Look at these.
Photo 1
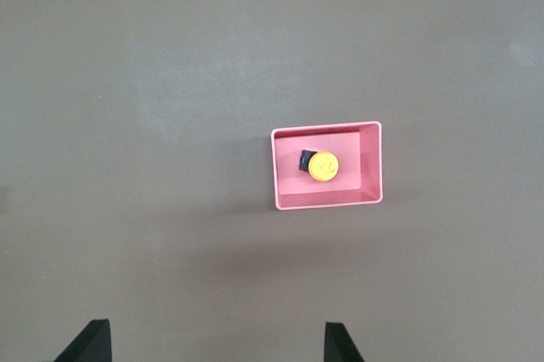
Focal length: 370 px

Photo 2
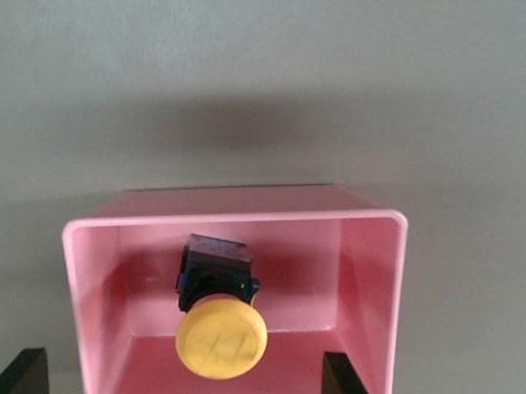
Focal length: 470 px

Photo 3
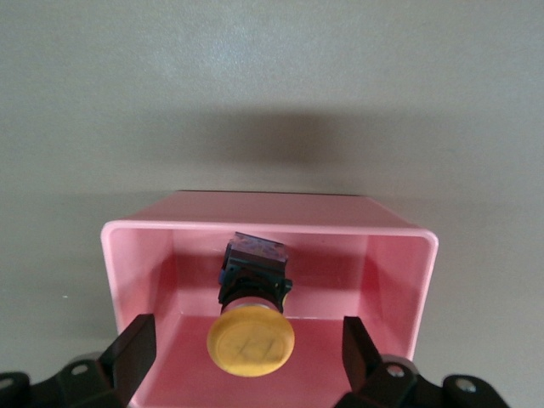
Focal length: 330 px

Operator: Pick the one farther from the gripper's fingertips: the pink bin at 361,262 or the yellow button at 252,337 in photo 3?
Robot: The pink bin.
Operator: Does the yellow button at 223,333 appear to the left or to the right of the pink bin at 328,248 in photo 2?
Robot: Left.
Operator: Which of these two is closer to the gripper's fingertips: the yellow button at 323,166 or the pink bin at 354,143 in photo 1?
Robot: The yellow button.
